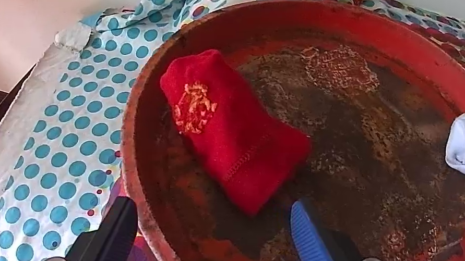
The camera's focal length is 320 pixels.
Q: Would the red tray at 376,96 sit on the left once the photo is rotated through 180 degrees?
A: yes
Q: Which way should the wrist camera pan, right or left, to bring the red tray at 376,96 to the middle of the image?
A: right
